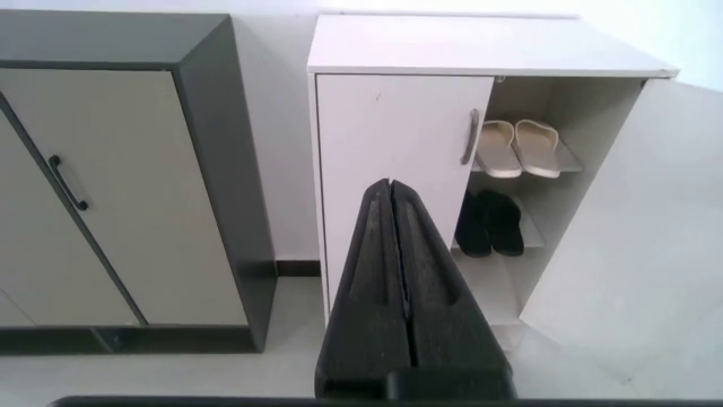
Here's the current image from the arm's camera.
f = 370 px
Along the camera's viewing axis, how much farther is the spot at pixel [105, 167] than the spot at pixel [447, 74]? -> About 9.3 centimetres.
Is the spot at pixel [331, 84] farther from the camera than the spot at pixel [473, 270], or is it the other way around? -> My answer is the spot at pixel [473, 270].
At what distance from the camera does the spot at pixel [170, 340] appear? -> It's 99.3 centimetres away.
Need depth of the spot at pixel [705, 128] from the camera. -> Around 52.5 centimetres.
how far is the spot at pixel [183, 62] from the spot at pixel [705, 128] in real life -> I get 72.4 centimetres.
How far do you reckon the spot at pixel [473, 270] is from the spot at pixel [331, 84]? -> About 72.5 centimetres.
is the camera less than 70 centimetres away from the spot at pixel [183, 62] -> yes
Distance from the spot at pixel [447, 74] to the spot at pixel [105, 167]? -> roughly 54.4 centimetres
